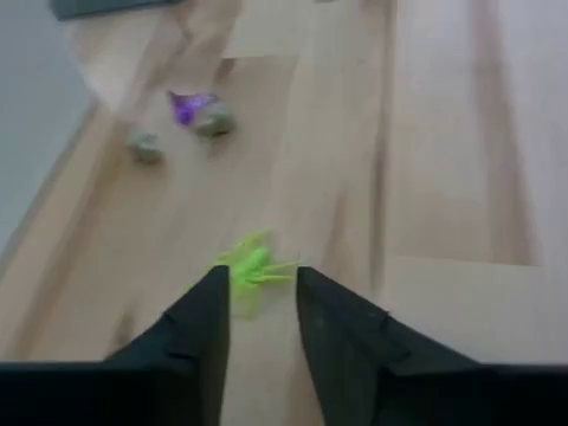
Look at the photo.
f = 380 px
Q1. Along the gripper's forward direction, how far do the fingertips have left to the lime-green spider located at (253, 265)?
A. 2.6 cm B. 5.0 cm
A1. A. 2.6 cm

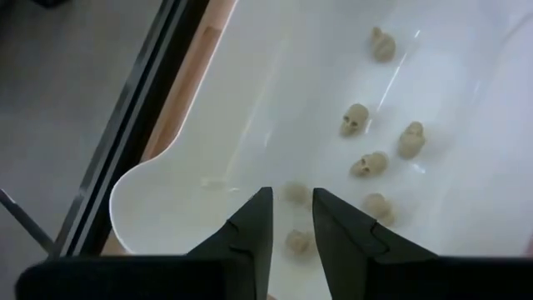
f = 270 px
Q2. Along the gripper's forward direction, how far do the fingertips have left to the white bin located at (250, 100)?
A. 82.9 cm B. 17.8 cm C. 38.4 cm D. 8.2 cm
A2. D. 8.2 cm

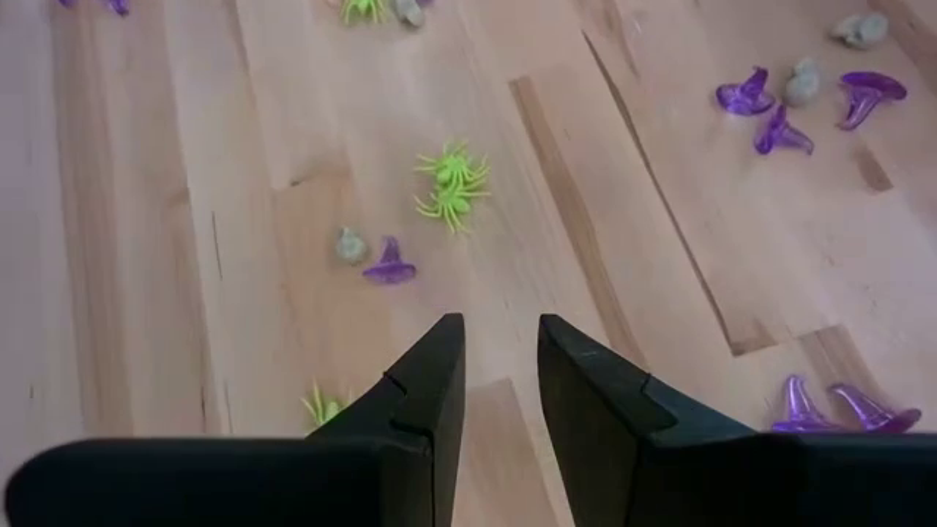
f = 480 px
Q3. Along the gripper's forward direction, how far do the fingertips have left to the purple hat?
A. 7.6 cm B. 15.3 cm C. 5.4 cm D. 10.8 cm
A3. D. 10.8 cm

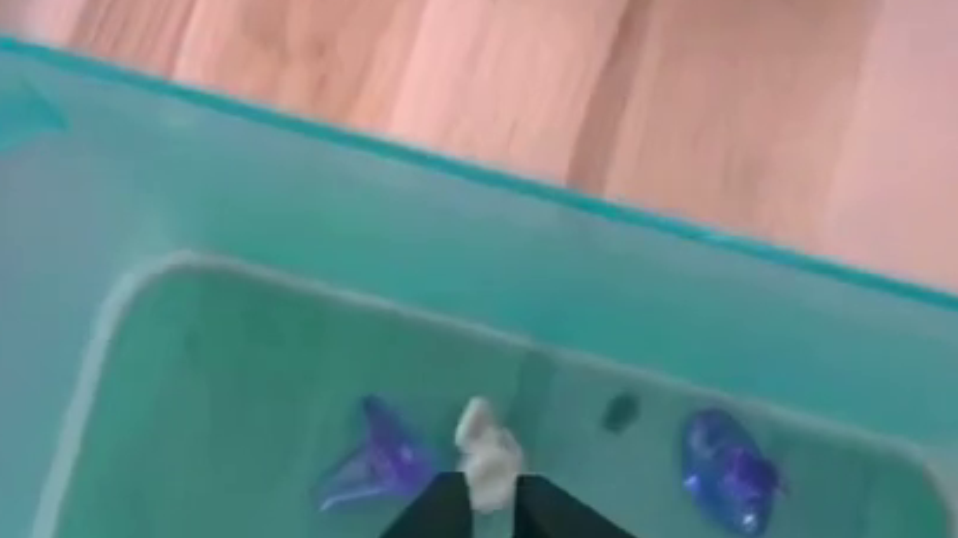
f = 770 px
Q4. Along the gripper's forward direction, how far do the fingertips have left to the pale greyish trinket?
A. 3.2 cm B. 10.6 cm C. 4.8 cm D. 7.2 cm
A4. A. 3.2 cm

